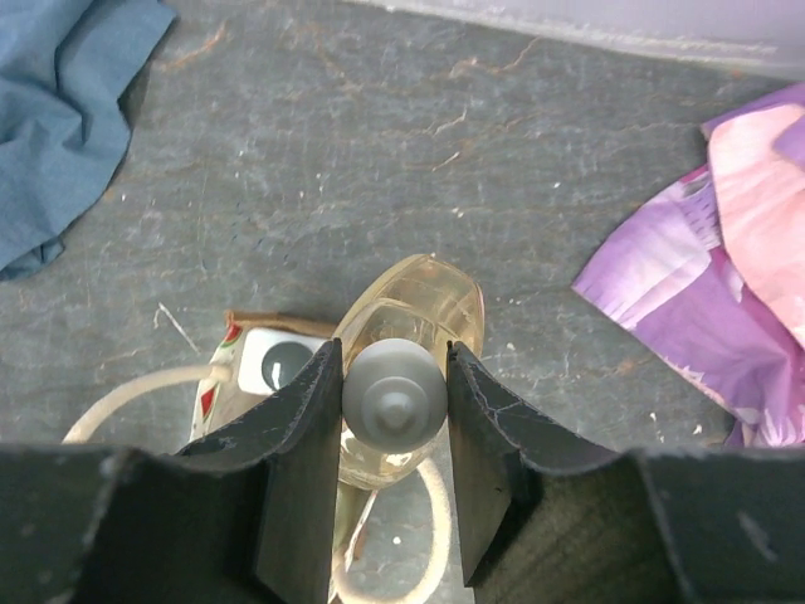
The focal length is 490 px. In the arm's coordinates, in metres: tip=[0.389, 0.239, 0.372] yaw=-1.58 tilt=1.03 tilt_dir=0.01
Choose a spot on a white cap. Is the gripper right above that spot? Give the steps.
White cap: pixel (395, 389)
Spot straight below the gripper: (396, 359)
Gap right in the image ≈ 0.000 m
Gap up in the image ≈ -0.008 m
Image right, in the arm's axes = (cos(yaw), sin(yaw)) = (cos(-1.58), sin(-1.58)) = (-0.009, -1.000)
Image up, in the arm's axes = (-sin(yaw), cos(yaw)) = (1.000, -0.009)
Move = gap right × image right + gap up × image up = 0.000 × (-0.009, -1.000) + (-0.008) × (1.000, -0.009) = (-0.008, 0.000) m
New position = tip + move = (0.389, 0.239) + (-0.008, 0.000) = (0.381, 0.239) m
Distance to move = √((-0.008)² + 0.000²) = 0.008 m
Lined up (within 0.02 m)? 0.008 < 0.02, so yes
